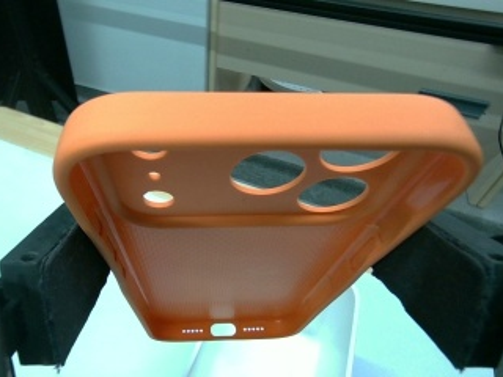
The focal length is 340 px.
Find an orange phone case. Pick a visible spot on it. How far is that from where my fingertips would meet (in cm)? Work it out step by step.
Where the fingertips would meet: at (237, 208), depth ≈ 11.2 cm
Orange phone case: at (271, 212), depth ≈ 7.8 cm
Ahead = object depth − fingertip depth = 7.8 − 11.2 = -3.4 cm
Right of the fingertips ≈ 0.5 cm
Down from the fingertips ≈ -0.1 cm
Distance = √(ahead² + right² + down²) = √((-3.4)² + 0.5² + (-0.1)²) = 3.4 cm
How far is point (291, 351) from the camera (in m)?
0.307
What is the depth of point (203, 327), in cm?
17.3
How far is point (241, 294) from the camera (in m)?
0.132
